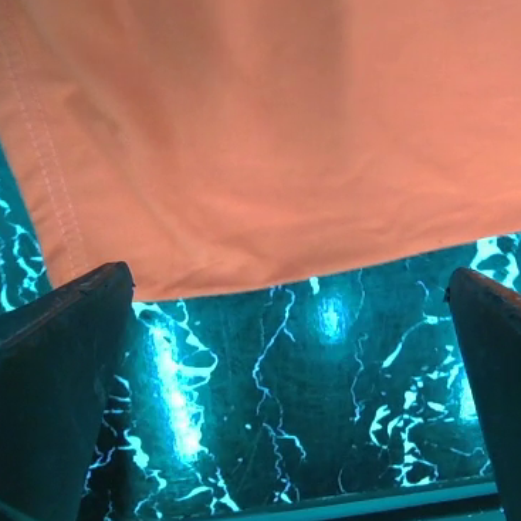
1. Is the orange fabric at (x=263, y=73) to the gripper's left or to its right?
left
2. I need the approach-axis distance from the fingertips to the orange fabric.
9.0 cm
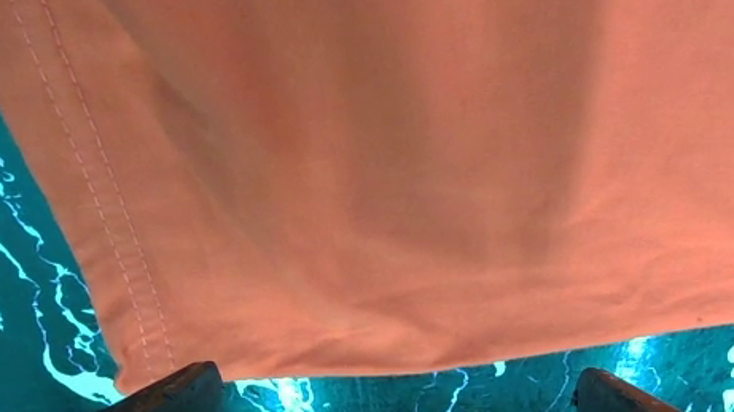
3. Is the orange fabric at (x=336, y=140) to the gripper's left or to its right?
left
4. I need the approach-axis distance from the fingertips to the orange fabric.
4.0 cm
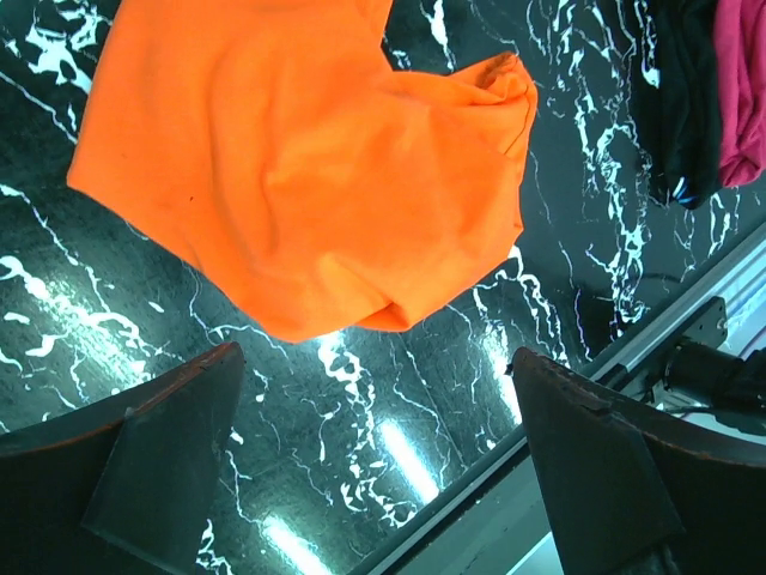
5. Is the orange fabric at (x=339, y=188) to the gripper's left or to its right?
left
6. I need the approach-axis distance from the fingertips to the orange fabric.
14.0 cm
